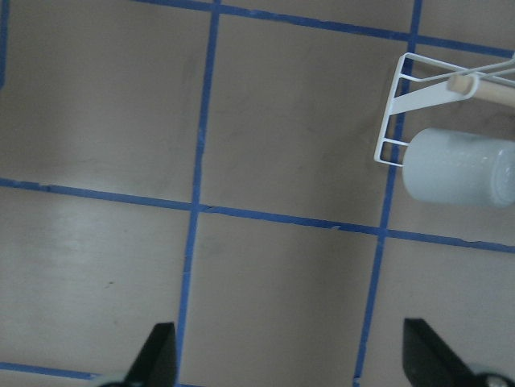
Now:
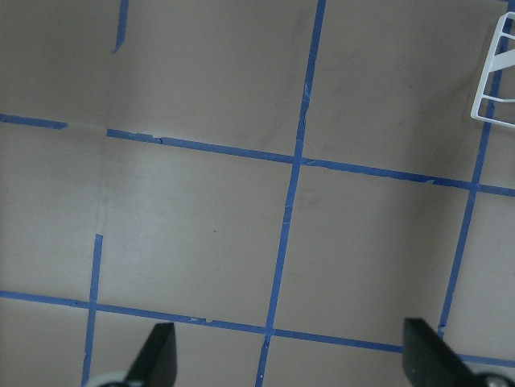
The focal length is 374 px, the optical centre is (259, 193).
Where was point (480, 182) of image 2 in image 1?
[388, 227]
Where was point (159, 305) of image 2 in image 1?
[55, 362]
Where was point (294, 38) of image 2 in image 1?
[186, 80]
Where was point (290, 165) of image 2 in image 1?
[188, 213]
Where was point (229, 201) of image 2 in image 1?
[124, 252]
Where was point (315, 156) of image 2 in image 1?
[214, 203]
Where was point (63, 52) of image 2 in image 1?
out of view
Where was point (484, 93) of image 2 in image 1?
[386, 136]
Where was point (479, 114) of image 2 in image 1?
[382, 157]
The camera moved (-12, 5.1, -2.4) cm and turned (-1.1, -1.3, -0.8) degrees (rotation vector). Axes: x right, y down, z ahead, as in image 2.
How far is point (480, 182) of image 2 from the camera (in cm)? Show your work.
In image 1: (388, 227)
Lens distortion: small
Without the rotation = (388, 227) rotated by (1.1, 1.3, 0.8) degrees = (397, 222)
Disparity in x = 397 - 480 = -83 px
Pixels from centre = 397 - 259 = 138 px
Depth = (focal length · move right - pixels from centre · move ahead) / disparity = (374 · (-12) - 138 · (-2.4)) / (-83) = (-4488 - (-331.2)) / (-83) = -4156.8 / (-83) = 50.1 cm
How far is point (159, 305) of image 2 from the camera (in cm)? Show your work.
In image 1: (55, 362)
Lens distortion: small
Without the rotation = (55, 362) rotated by (1.1, 1.3, 0.8) degrees = (65, 349)
Disparity in x = 65 - 159 = -94 px
Pixels from centre = 65 - 259 = -194 px
Depth = (focal length · move right - pixels from centre · move ahead) / disparity = (374 · (-12) - (-194) · (-2.4)) / (-94) = (-4488 - 465.6) / (-94) = -4953.6 / (-94) = 52.7 cm
